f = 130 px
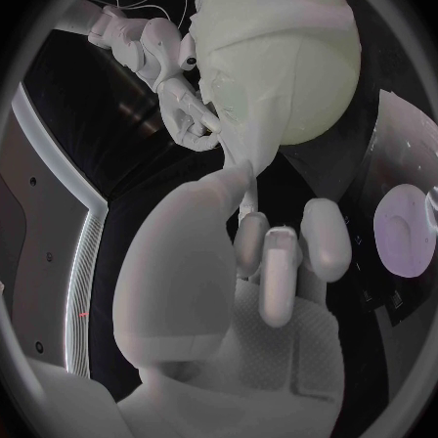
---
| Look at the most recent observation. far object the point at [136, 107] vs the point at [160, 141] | point at [160, 141] |
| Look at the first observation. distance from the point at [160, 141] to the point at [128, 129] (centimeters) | 29.4 |
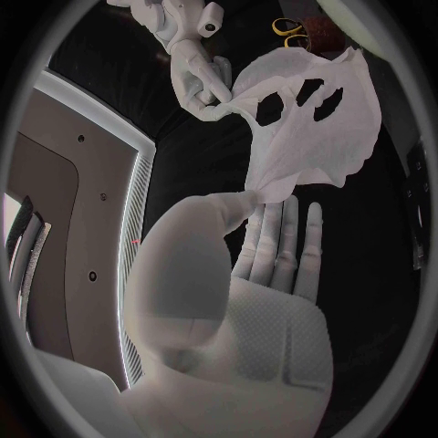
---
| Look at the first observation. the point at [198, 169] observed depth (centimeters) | 88.2 |
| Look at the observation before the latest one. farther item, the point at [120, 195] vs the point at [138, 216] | point at [120, 195] |
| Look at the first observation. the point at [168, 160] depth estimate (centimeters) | 102.9 |
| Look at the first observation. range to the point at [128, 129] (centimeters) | 85.5 |
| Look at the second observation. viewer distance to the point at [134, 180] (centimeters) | 109.7 |
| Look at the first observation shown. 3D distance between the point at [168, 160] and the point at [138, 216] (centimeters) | 44.1 |
